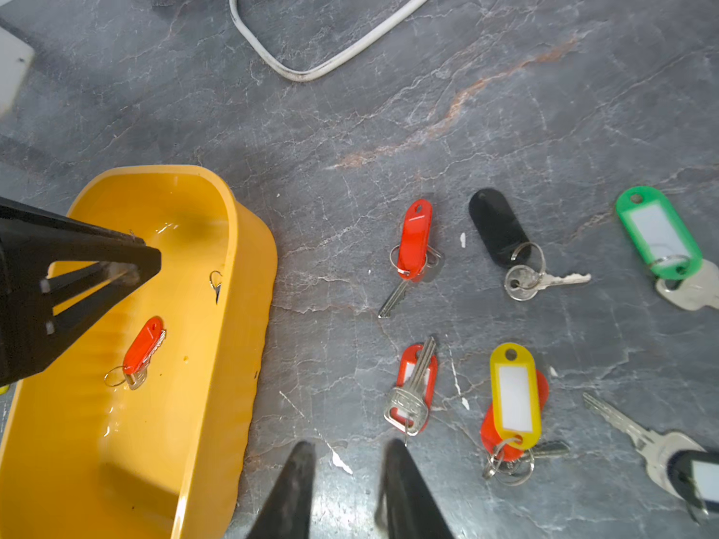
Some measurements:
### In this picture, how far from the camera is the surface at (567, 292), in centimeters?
18 centimeters

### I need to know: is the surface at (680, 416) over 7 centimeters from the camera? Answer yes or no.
yes

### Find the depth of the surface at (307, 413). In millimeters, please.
216 millimeters

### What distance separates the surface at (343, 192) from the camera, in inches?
9 inches

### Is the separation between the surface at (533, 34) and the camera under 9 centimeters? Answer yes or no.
no

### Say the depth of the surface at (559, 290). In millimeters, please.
182 millimeters

